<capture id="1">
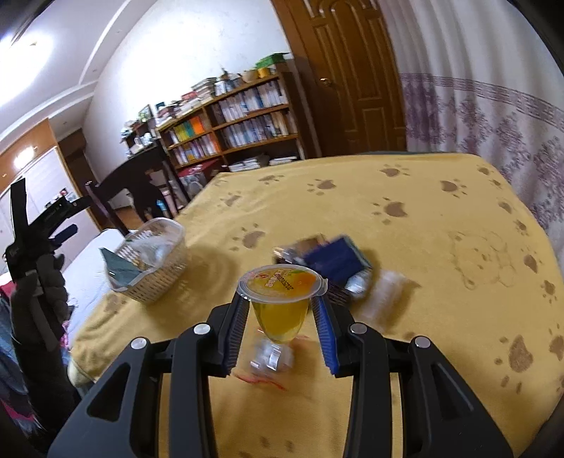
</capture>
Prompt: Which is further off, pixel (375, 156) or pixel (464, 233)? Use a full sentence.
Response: Comparing how far pixel (375, 156) and pixel (464, 233) are from the camera, the farther is pixel (375, 156).

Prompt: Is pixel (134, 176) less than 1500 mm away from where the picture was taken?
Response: Yes

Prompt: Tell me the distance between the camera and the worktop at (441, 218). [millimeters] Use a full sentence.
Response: Along the camera's viewing axis, the worktop at (441, 218) is 266 mm out.

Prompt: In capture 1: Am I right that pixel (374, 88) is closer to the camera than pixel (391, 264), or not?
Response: No

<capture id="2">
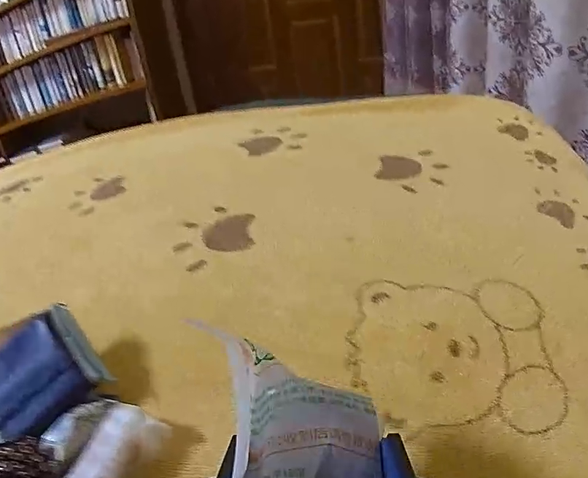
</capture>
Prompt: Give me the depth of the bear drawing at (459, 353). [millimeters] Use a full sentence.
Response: The distance between the lens and the bear drawing at (459, 353) is 198 mm.

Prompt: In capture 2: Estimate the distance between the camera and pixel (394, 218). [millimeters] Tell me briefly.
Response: Pixel (394, 218) lies at roughly 293 mm from the camera.

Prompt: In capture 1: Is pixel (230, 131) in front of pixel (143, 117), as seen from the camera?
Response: Yes

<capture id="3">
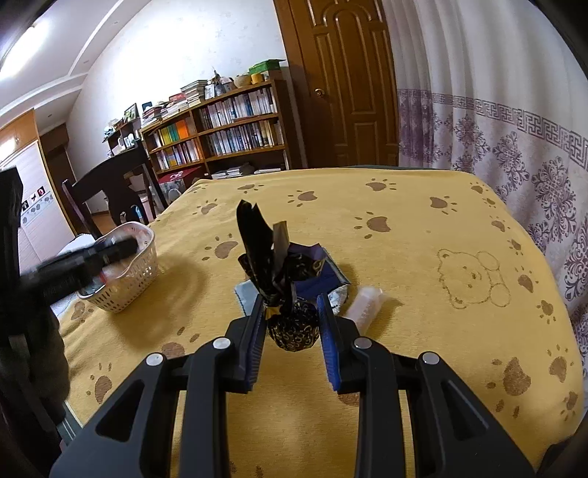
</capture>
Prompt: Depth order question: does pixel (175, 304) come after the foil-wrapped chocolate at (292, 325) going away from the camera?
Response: Yes

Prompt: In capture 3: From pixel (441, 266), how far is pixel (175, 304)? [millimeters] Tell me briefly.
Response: Going straight from pixel (441, 266) to pixel (175, 304) covers 356 mm.

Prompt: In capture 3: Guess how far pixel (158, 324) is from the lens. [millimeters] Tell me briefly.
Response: From the lens, pixel (158, 324) is about 249 mm away.

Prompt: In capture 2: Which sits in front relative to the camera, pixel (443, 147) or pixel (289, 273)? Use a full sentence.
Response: Between pixel (289, 273) and pixel (443, 147), the nearer to the camera turns out to be pixel (289, 273).

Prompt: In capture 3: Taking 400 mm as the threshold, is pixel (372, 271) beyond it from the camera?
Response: No

